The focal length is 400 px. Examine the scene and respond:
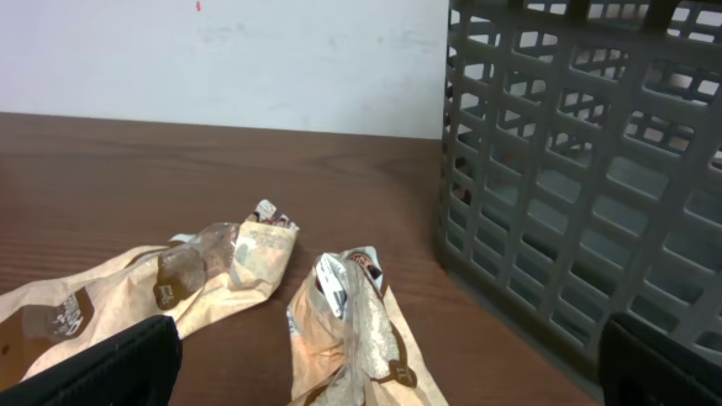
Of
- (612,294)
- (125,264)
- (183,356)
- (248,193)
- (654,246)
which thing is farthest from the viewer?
(248,193)

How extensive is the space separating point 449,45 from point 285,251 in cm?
18.7

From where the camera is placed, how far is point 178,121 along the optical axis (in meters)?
0.619

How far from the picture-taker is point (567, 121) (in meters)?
0.206

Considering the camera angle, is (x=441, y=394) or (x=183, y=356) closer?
(x=183, y=356)

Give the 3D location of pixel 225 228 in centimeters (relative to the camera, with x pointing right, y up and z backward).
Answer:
(-10.6, -2.0, -31.6)

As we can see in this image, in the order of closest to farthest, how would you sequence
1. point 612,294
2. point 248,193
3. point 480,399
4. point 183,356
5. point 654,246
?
point 183,356
point 654,246
point 612,294
point 480,399
point 248,193

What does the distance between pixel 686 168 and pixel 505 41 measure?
0.354 ft

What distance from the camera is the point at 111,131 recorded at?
0.578 m

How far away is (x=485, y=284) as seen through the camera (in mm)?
317

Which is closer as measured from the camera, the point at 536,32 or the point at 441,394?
the point at 536,32

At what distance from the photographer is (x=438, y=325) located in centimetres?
31.4

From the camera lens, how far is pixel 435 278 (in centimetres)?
36.0

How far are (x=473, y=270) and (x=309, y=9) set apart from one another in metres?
0.410

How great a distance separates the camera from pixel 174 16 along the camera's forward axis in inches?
21.16

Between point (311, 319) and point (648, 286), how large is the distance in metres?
0.195

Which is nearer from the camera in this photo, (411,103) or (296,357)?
(296,357)

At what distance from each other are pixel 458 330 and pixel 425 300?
37mm

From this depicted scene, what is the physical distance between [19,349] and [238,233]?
5.73 inches

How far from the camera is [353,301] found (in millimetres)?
267

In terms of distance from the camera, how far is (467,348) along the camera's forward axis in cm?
29.7

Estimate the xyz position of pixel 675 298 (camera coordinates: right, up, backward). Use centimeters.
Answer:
(15.6, -4.7, -19.4)

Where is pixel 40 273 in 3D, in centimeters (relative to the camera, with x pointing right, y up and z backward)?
(-26.4, -5.8, -33.3)
